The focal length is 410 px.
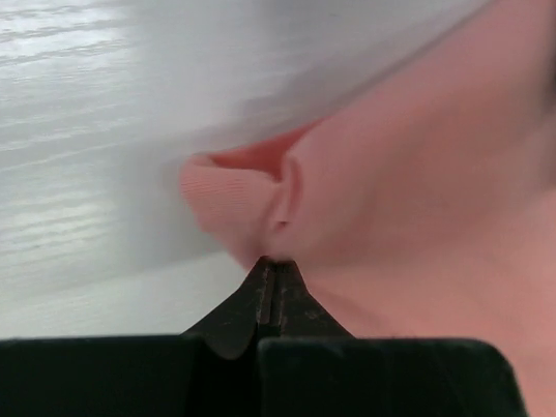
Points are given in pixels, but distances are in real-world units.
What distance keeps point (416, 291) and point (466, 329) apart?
0.140 feet

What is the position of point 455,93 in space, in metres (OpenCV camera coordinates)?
(0.064, -0.042, 0.145)

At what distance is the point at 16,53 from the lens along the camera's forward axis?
117mm

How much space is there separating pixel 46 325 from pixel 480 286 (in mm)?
191

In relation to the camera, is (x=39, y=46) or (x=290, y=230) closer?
(x=39, y=46)

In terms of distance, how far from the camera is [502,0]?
0.14 meters

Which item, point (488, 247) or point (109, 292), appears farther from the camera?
point (488, 247)

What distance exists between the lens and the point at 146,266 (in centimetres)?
15.3

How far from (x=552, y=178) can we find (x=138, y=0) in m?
0.17

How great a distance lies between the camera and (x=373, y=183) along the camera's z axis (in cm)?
15.6

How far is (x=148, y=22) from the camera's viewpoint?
121mm

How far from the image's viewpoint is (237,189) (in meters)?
0.14

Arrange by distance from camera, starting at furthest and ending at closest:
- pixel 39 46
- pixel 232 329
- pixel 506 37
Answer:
pixel 506 37
pixel 39 46
pixel 232 329

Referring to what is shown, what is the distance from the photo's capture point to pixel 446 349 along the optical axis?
33 mm

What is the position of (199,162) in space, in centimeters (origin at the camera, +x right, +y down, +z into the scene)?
(-2.7, -1.5, 13.9)

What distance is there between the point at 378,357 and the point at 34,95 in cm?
12.8

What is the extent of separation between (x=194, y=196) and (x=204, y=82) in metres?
0.04

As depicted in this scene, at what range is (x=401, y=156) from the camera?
15.3cm

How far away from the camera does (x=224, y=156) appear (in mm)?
141

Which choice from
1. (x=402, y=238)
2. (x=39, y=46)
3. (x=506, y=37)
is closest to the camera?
(x=39, y=46)

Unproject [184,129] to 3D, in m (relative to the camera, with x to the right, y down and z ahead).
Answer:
(-0.031, -0.026, 0.136)

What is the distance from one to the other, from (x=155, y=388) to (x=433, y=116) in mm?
142
